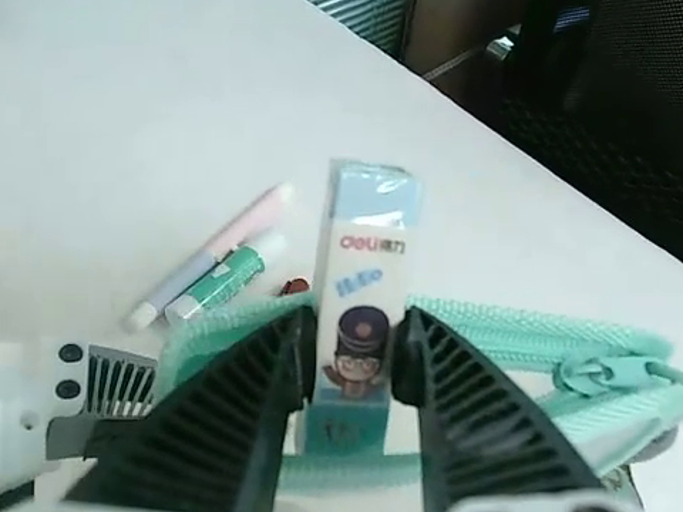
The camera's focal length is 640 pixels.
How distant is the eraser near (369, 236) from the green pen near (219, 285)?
It comes to 25.2 centimeters.
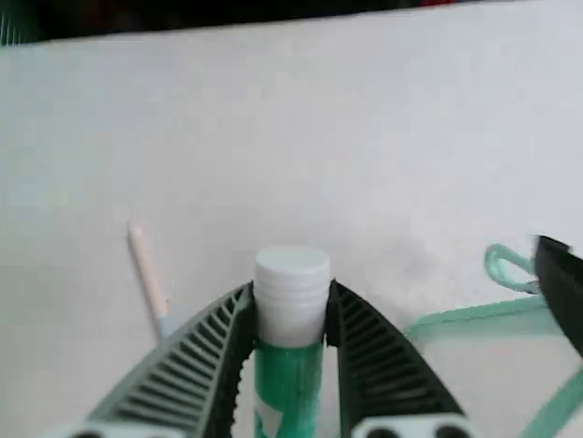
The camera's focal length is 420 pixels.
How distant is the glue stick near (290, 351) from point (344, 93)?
It comes to 32.7 centimeters.
